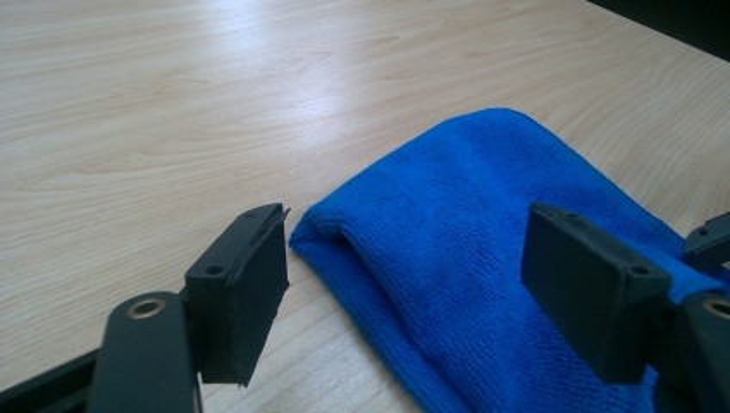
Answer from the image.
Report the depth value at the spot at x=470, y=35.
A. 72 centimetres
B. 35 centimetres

B. 35 centimetres

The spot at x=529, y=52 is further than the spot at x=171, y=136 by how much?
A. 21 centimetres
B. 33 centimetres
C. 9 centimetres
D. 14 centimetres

D. 14 centimetres

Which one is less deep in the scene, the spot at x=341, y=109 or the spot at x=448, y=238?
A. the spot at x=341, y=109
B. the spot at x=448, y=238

B. the spot at x=448, y=238

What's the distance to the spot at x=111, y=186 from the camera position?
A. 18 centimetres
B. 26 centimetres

A. 18 centimetres

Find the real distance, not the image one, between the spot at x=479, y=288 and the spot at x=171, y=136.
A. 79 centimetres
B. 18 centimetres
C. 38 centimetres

B. 18 centimetres

